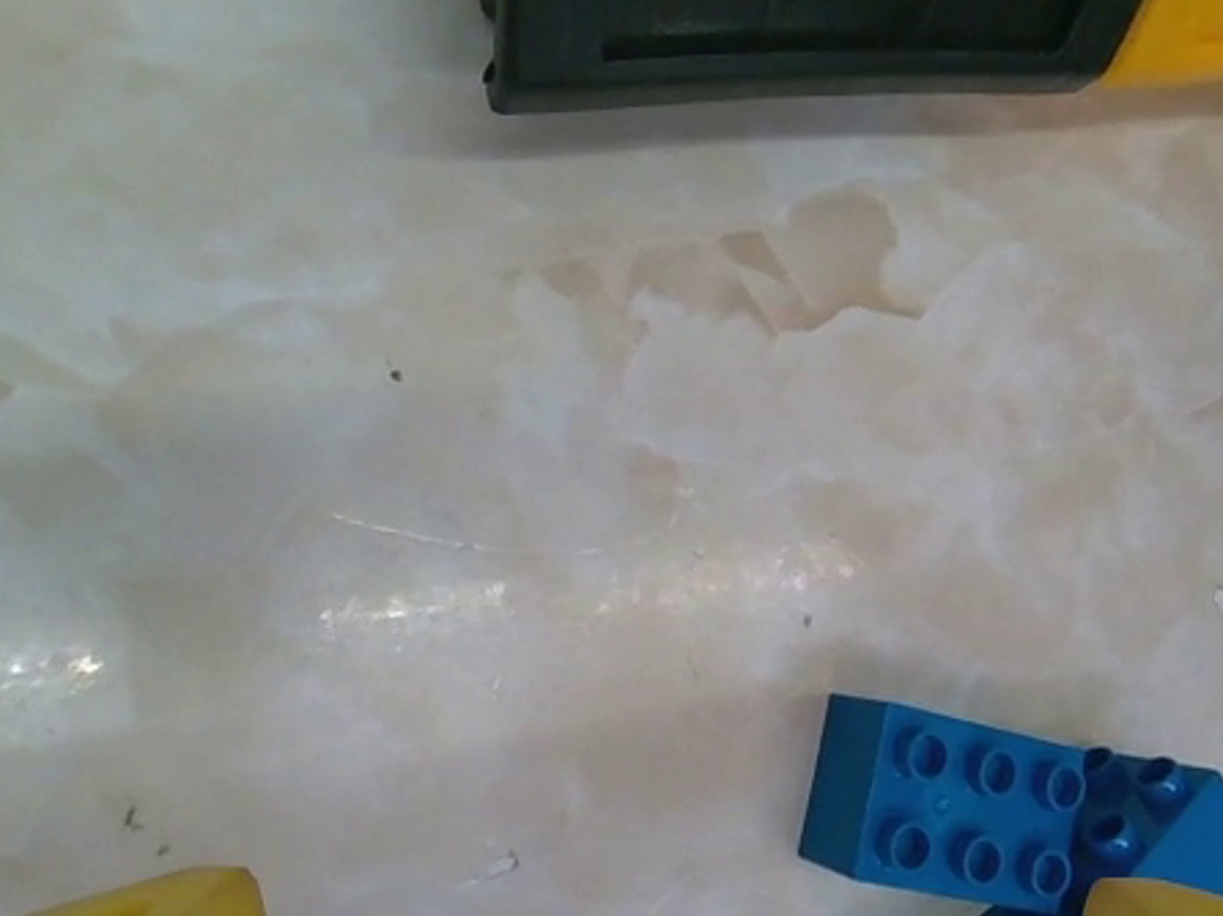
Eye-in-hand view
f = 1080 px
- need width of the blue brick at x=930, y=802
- approximately 3.1cm
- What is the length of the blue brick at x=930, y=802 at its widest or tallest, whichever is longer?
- approximately 5.1cm
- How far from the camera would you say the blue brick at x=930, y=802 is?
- approximately 19.4cm
